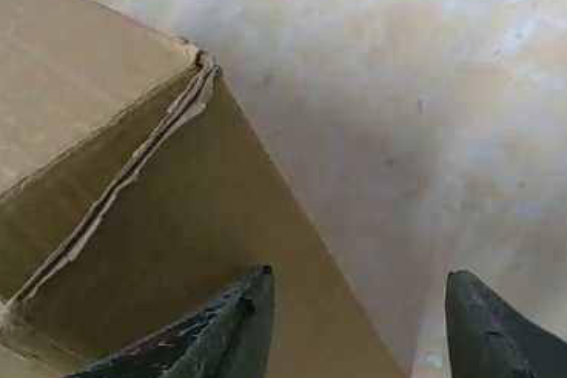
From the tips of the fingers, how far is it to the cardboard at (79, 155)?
6.9 centimetres away.
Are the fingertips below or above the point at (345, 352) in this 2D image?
The fingertips appear above the point at (345, 352) in the 2D image.
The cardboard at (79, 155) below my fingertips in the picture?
No.
